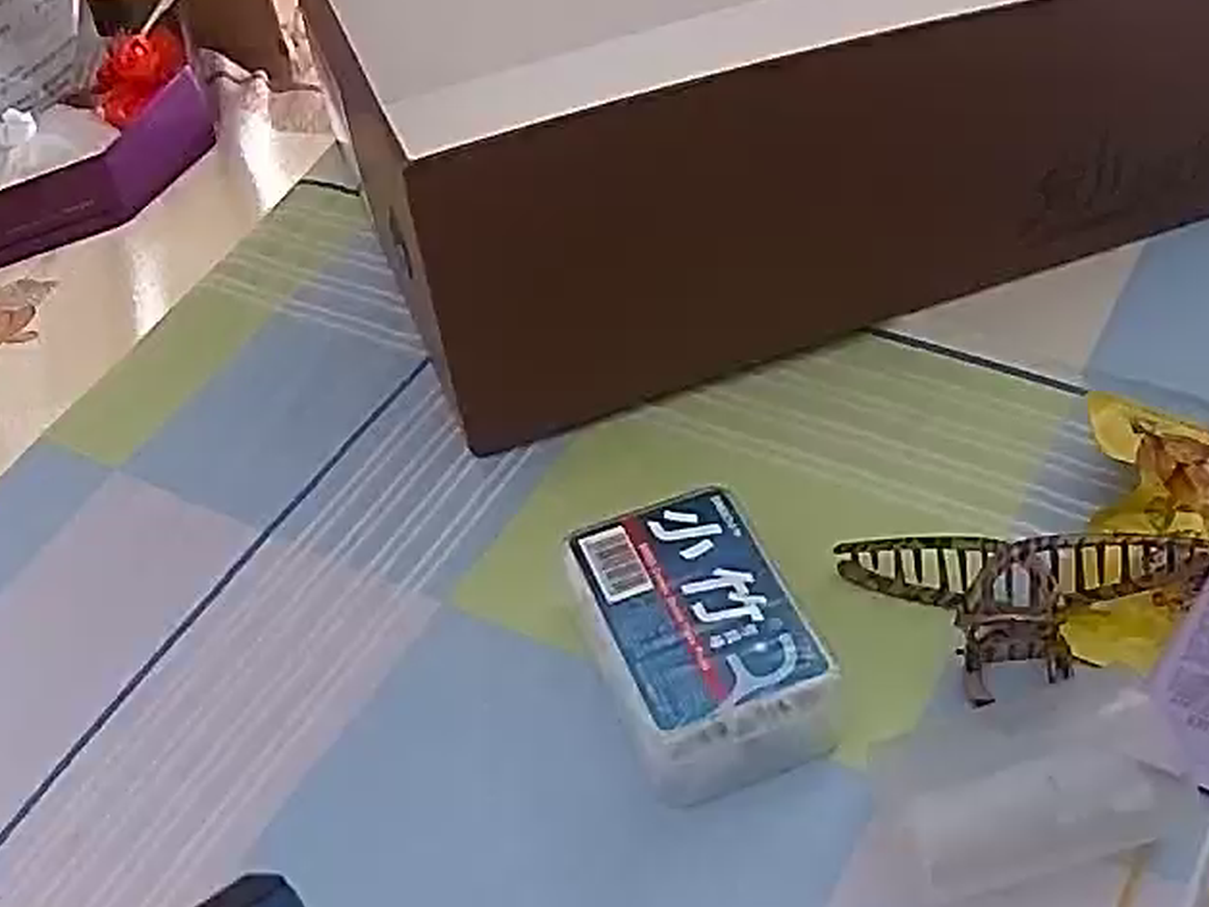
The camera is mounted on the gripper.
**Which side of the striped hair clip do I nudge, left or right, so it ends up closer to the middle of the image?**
right

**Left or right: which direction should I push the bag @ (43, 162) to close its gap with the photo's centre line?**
right

